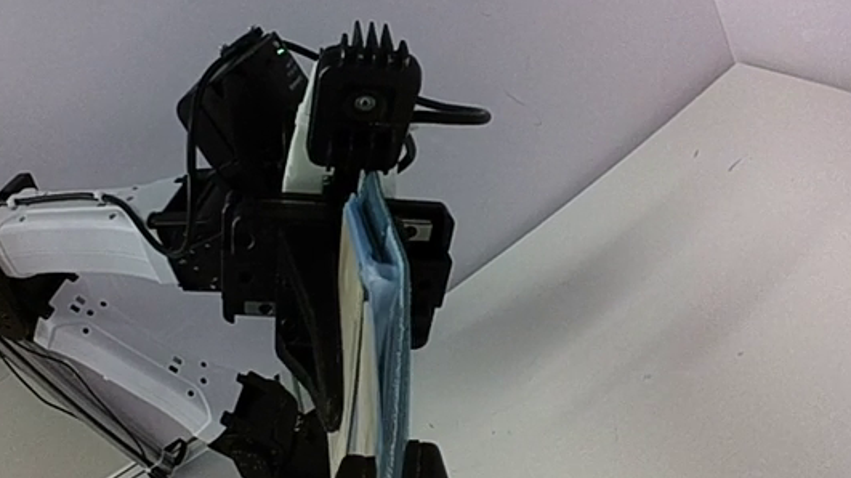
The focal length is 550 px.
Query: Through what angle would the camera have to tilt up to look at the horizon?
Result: approximately 31 deg
